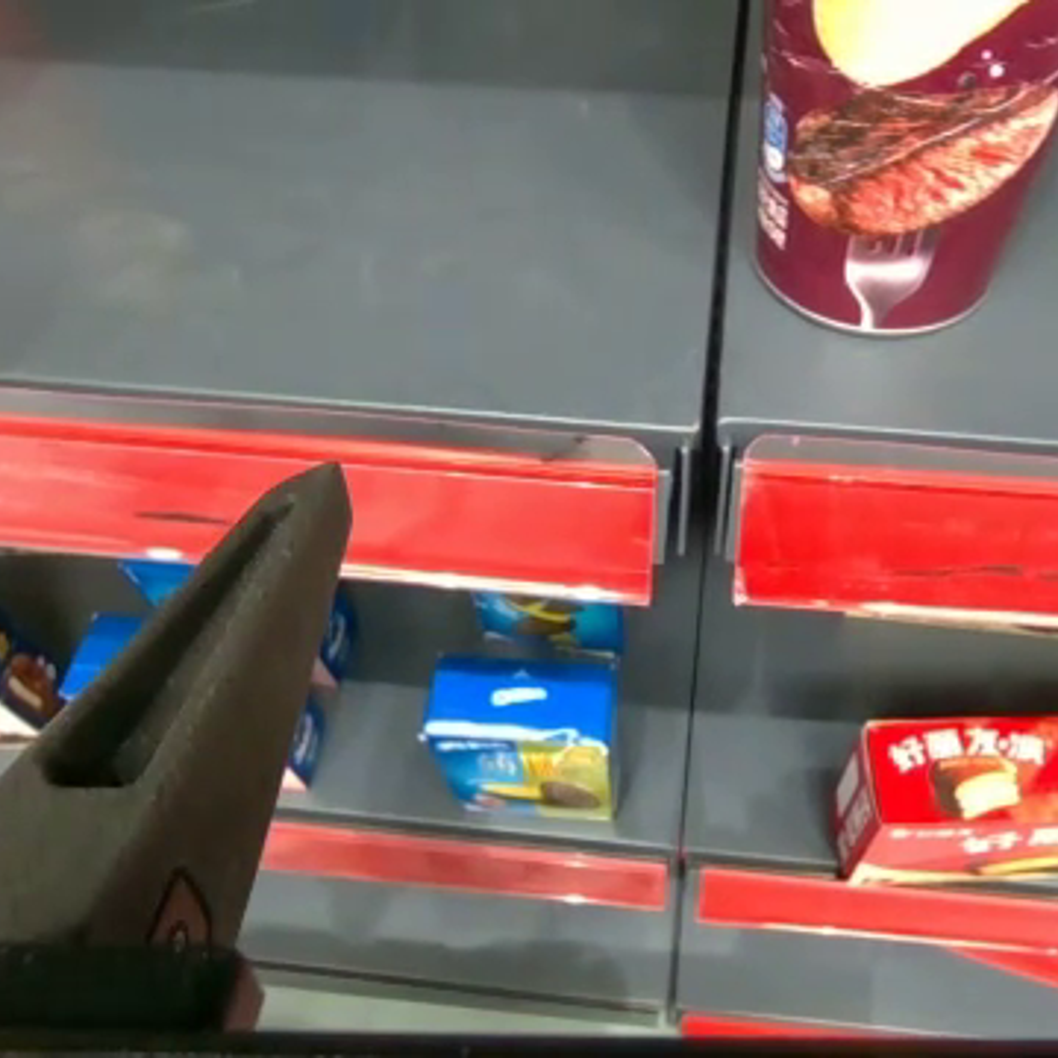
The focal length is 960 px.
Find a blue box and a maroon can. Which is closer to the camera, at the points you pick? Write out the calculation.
Blue box: pixel (518, 721), depth: about 47.9 cm
Maroon can: pixel (915, 86), depth: about 19.3 cm
Depths: 19.3 < 47.9
Answer: maroon can
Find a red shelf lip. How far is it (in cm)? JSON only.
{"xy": [471, 515], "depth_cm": 24.2}
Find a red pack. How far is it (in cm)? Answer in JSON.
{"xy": [983, 794], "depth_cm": 47.0}
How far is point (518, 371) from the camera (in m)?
0.244
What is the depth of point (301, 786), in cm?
58.1
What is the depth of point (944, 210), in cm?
21.4
